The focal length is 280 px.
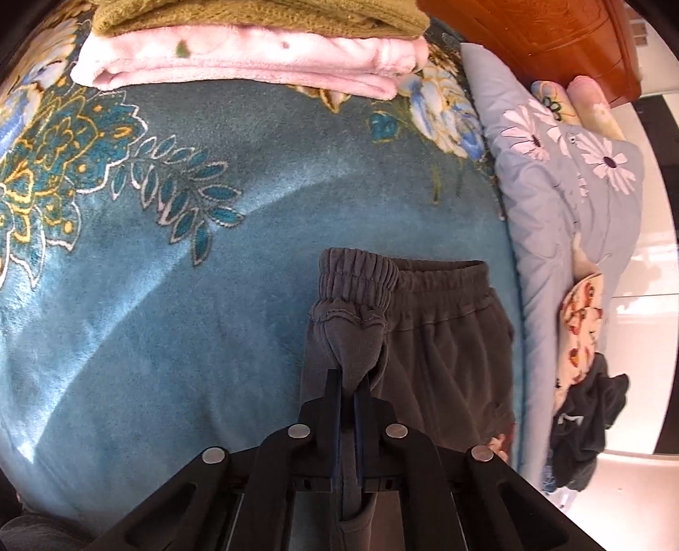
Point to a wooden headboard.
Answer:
(531, 28)

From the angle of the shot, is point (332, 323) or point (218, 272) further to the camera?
point (218, 272)

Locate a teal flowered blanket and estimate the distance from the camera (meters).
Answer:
(158,302), 0.137 meters

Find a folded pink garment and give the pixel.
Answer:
[248, 60]

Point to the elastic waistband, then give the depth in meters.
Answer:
[356, 275], 0.133 meters

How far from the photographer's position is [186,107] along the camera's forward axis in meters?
0.156

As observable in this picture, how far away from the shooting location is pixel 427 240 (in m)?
0.260

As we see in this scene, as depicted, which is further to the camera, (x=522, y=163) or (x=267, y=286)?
(x=522, y=163)

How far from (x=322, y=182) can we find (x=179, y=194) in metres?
0.107

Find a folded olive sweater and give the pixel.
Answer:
(258, 7)

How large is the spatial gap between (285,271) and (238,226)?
4.4 cm

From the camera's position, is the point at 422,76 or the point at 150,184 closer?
the point at 150,184

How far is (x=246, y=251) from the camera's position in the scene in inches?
6.70

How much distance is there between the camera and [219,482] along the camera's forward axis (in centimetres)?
5.0

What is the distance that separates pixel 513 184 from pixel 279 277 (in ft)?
1.168

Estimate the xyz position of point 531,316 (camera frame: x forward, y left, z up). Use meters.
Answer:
(0.332, -0.282, -0.052)

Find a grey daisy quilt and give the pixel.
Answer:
(571, 203)

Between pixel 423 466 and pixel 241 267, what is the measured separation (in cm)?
15.0

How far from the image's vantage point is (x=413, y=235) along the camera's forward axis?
0.251m

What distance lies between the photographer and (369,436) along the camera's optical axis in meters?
0.072

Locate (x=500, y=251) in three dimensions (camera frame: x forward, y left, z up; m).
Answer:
(0.336, -0.222, 0.038)

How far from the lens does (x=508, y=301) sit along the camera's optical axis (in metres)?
0.335

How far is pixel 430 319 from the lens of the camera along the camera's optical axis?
8.66 inches
